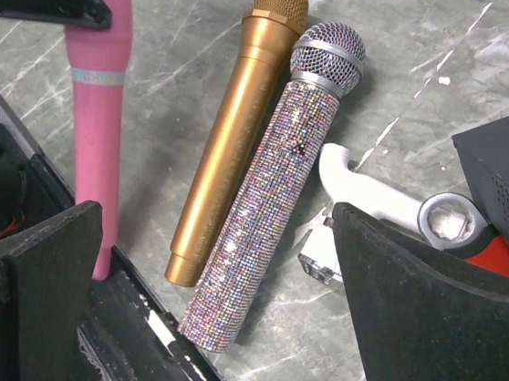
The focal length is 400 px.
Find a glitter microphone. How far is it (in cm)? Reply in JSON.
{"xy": [329, 50], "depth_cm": 25.1}
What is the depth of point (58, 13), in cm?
22.7
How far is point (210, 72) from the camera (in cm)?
34.8
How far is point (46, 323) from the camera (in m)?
0.105
